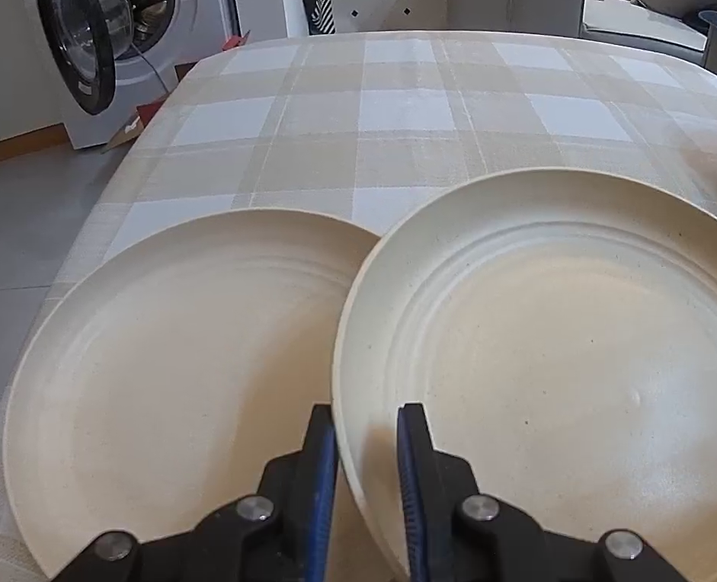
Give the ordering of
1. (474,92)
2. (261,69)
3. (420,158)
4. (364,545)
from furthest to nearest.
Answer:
(261,69) > (474,92) > (420,158) > (364,545)

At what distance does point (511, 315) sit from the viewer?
0.169m

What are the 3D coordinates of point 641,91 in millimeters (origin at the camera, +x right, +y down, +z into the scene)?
(292, -209, 388)

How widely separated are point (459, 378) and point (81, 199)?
1275mm

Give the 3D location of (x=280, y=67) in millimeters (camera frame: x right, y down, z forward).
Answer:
(-81, -230, 439)

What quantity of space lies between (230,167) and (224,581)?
29.3 cm

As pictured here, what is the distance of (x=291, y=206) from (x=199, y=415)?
0.464 feet

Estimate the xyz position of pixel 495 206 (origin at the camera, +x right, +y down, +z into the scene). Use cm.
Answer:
(5.7, -3.6, 18.7)

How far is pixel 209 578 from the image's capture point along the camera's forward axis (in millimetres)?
57

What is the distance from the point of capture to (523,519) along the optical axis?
0.070 meters

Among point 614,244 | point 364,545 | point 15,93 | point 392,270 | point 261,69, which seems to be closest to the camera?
point 364,545

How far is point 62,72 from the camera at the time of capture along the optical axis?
101.5 centimetres

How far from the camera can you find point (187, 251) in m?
0.228

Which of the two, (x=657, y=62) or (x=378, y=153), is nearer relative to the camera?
(x=378, y=153)

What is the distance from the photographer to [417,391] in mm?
148

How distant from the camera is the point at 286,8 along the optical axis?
1087 mm

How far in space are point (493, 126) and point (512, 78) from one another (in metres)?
0.109

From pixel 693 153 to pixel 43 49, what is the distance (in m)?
1.515

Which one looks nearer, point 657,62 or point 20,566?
point 20,566

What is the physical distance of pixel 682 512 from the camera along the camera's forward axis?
0.120 meters

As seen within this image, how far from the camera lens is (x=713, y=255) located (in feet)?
0.552

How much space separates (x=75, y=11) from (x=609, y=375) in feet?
4.611
